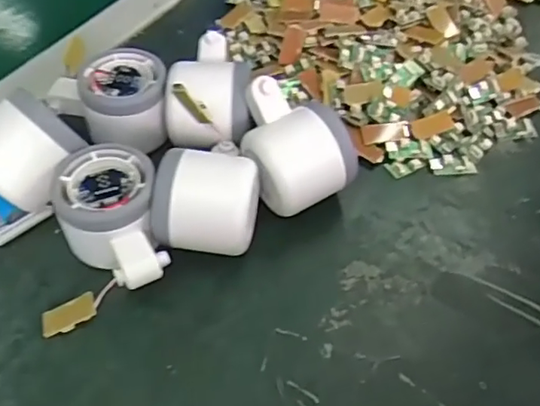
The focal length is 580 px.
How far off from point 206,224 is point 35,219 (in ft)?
0.379

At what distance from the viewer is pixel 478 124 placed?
1.380 feet

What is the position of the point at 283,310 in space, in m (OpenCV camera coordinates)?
(0.008, 0.062, 0.334)

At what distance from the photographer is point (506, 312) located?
334 millimetres

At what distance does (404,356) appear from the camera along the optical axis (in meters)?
0.317

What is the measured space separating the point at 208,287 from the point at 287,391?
0.075m

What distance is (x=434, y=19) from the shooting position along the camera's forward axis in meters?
0.468

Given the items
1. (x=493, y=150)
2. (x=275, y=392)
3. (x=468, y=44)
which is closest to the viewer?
(x=275, y=392)

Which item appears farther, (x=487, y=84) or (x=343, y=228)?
(x=487, y=84)

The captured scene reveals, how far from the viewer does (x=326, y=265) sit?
354mm

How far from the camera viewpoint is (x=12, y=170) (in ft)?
1.077

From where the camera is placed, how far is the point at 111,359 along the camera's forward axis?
30.9cm

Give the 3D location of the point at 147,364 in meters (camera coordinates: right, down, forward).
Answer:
(-0.066, 0.087, 0.308)

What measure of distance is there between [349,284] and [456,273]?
64 millimetres

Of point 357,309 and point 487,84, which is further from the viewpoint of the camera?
point 487,84

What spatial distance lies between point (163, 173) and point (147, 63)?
10.9 centimetres

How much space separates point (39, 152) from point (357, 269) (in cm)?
20.1

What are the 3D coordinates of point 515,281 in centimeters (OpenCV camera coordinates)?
(14.8, 4.7, 34.9)

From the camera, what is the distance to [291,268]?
351mm

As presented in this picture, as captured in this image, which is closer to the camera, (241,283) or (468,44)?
(241,283)

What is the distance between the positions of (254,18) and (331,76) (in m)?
0.102

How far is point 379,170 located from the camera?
403 millimetres

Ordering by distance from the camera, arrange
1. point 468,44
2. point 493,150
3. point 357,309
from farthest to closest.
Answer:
point 468,44 > point 493,150 > point 357,309
